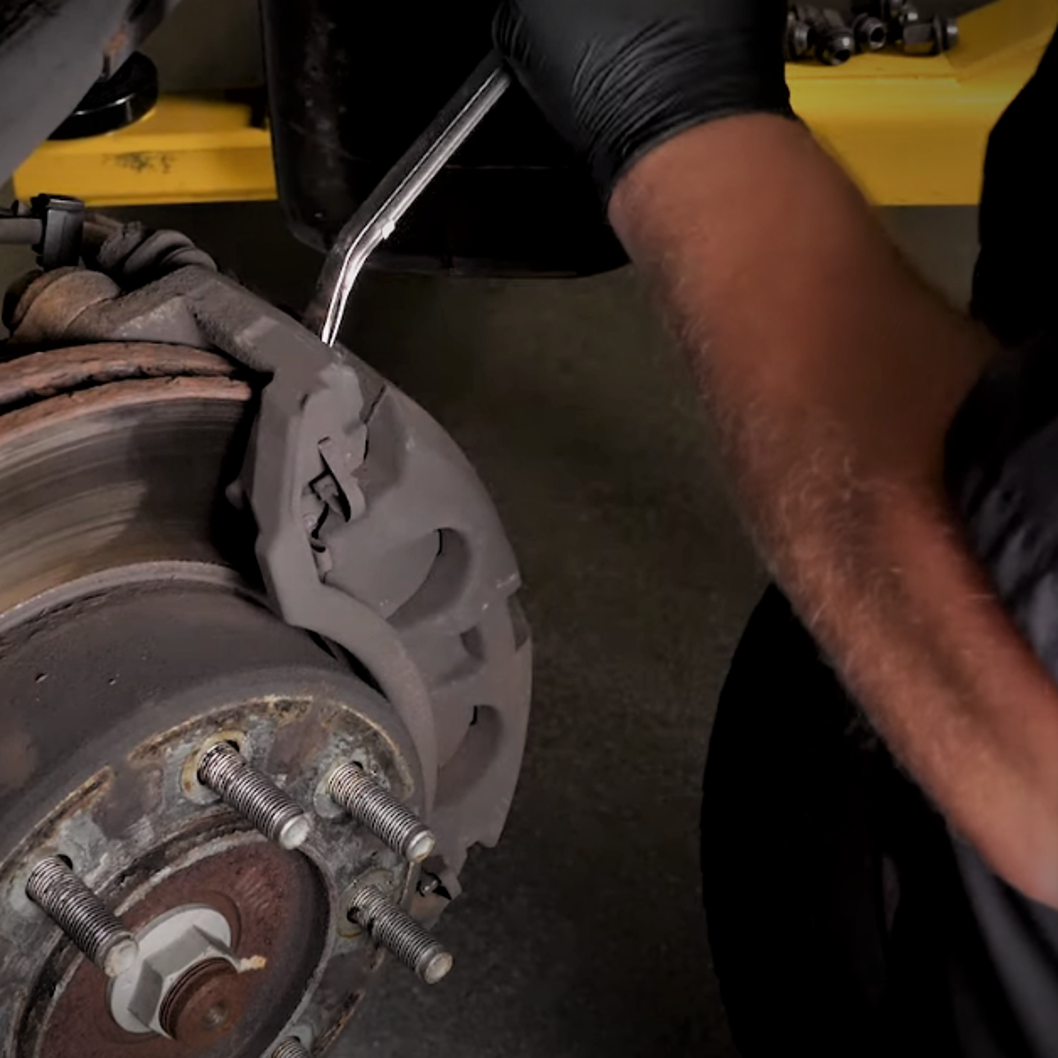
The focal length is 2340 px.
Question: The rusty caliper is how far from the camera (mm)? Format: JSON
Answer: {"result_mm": 812}

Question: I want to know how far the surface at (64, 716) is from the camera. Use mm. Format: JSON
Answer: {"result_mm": 758}

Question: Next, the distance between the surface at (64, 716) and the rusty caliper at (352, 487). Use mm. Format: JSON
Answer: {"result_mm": 134}

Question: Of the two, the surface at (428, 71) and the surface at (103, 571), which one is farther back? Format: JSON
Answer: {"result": "surface at (428, 71)"}

